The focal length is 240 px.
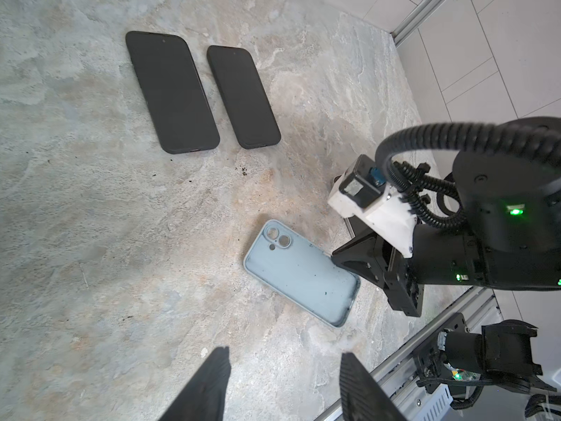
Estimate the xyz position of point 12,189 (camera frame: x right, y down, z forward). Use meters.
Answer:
(-0.239, -0.018, 0.214)

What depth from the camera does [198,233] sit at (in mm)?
284

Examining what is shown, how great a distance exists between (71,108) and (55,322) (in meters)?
0.200

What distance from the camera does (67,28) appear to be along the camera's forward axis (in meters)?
0.278

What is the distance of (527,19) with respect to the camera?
0.546 meters

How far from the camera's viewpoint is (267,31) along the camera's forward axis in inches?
17.57

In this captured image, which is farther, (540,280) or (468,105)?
(468,105)

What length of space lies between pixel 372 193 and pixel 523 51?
2.246 feet

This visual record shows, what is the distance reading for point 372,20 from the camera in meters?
0.687

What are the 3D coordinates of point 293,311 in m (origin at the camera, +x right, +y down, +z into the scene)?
(0.018, 0.131, 0.317)

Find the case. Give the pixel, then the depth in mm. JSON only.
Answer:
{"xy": [298, 273], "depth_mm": 309}

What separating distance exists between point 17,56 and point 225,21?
272 mm

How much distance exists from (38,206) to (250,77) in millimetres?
304

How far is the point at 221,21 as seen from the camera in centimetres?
39.8

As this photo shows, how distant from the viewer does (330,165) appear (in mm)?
435

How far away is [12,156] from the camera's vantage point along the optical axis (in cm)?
22.1

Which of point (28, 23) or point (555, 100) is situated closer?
point (28, 23)

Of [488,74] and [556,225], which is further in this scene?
[488,74]
